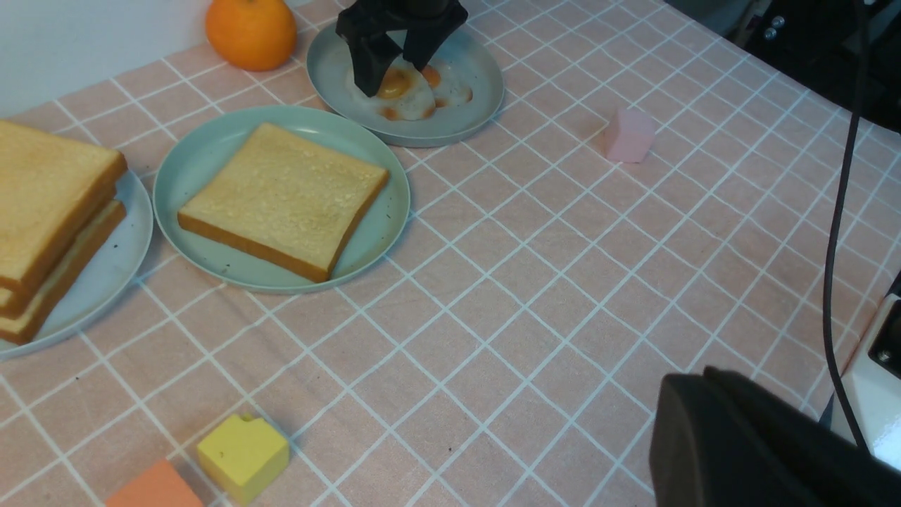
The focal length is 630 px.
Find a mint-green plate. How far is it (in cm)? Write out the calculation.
Position in the image: (205, 150)
Opposite edges: (153, 199), (410, 199)
Apparent size = 410 − 153 = 257 px
Actual size ≈ 19.0 cm
Distance = focal length × actual size ÷ apparent size = 630 × 19.0 ÷ 257 = 46.6 cm
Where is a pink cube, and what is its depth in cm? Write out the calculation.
Position in the image: (630, 129)
Opposite edges: (625, 162), (632, 110)
Apparent size = √((632 − 625)² + (162 − 110)²) = 52 px
Actual size ≈ 4.8 cm
Distance = focal length × actual size ÷ apparent size = 630 × 4.8 ÷ 52 = 58.2 cm
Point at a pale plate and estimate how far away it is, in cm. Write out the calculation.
Position in the image: (104, 279)
Opposite edges: (35, 351), (149, 198)
Apparent size = √((149 − 35)² + (351 − 198)²) = 191 px
Actual size ≈ 12.9 cm
Distance = focal length × actual size ÷ apparent size = 630 × 12.9 ÷ 191 = 42.5 cm
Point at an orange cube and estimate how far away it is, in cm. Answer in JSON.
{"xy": [160, 484], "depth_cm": 33.4}
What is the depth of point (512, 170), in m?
0.575
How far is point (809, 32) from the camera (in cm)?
82.8
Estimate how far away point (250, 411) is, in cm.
40.3
